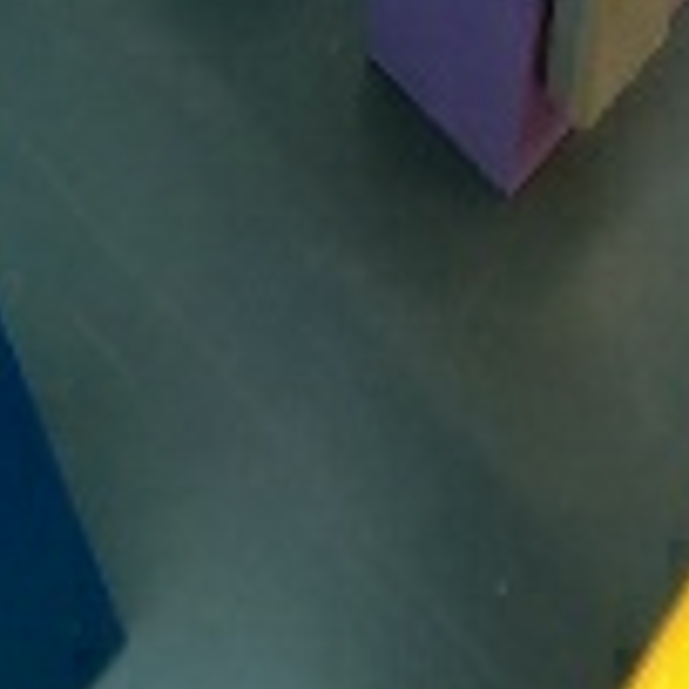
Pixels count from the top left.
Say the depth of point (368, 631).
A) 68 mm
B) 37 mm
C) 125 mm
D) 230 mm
C) 125 mm
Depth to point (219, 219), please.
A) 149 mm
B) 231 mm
A) 149 mm
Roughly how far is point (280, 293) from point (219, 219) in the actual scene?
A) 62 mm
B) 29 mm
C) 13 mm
C) 13 mm
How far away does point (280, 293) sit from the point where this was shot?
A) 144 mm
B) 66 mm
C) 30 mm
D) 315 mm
A) 144 mm
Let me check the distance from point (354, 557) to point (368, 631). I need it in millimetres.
7 mm.
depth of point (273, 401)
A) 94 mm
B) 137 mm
B) 137 mm
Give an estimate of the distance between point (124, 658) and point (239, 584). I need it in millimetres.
14 mm.
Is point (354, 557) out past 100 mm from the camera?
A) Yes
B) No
A) Yes
